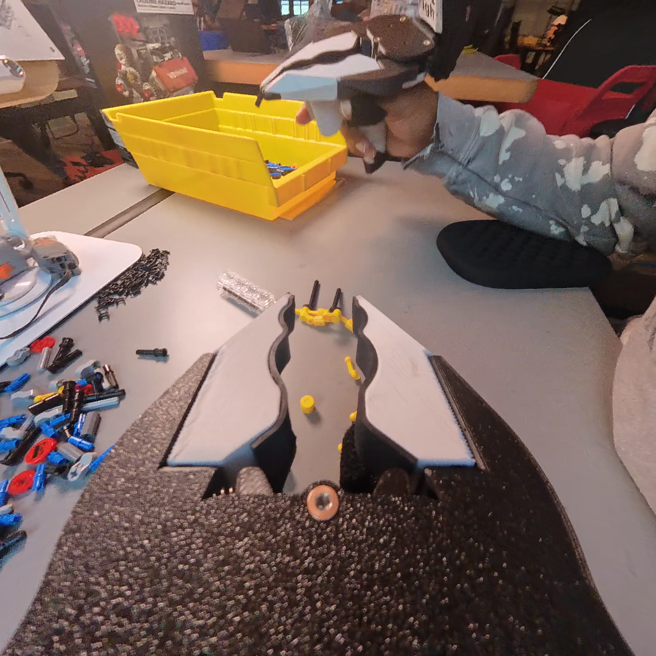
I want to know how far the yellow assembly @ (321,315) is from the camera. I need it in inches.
10.1 in

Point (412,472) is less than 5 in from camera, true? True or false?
True

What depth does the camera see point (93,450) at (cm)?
18.0 cm

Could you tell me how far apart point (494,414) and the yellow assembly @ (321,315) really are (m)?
0.192 m

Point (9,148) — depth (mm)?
2391 mm

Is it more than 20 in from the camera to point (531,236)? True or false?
False

